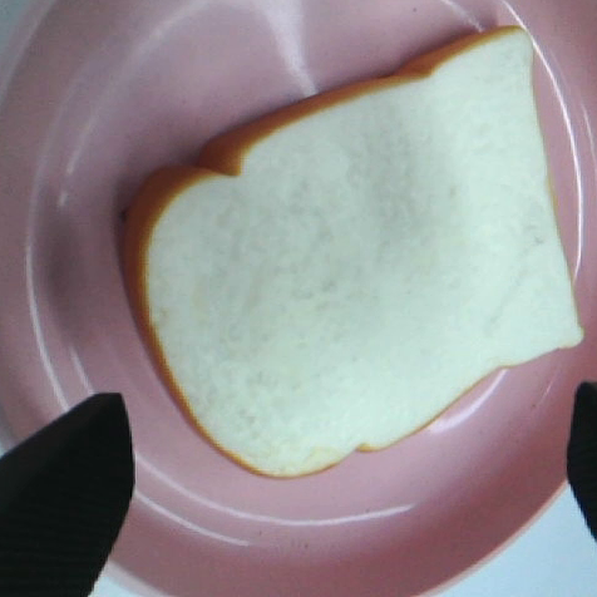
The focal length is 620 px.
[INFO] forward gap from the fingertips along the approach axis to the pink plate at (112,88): 5.1 cm
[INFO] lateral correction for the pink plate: left
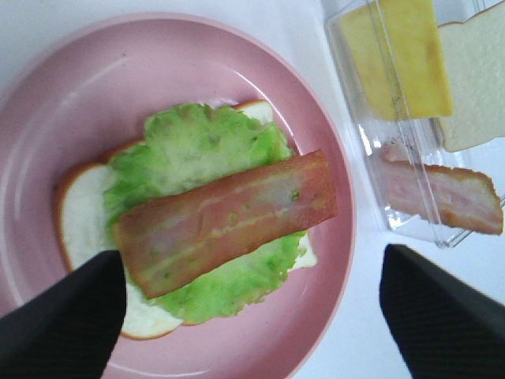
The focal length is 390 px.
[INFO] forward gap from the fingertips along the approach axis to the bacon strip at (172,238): 6.3 cm
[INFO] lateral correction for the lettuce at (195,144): left
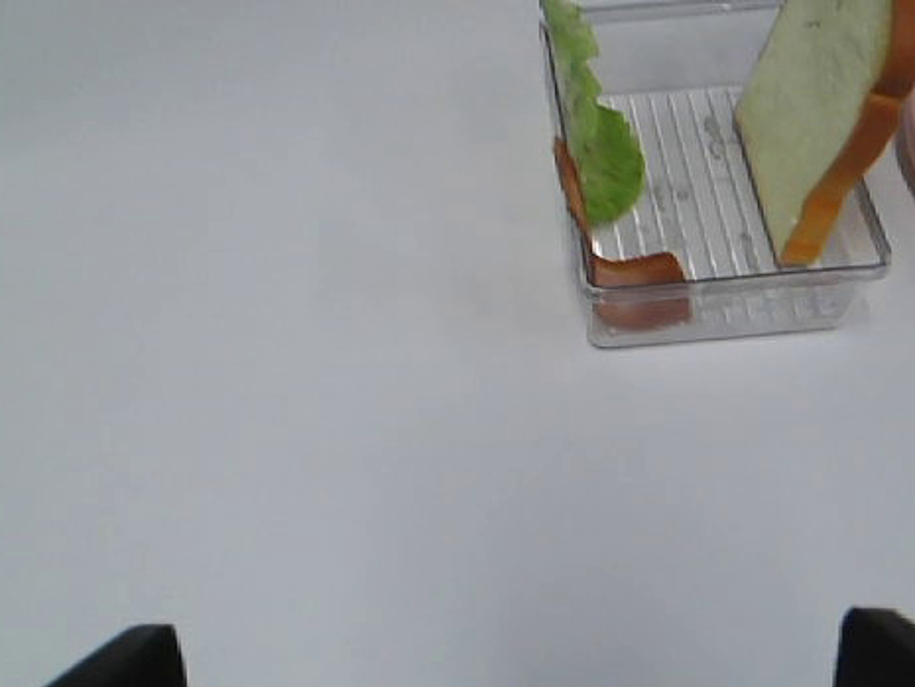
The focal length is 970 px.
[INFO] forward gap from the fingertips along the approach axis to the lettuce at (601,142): 41.5 cm
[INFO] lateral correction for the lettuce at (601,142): right
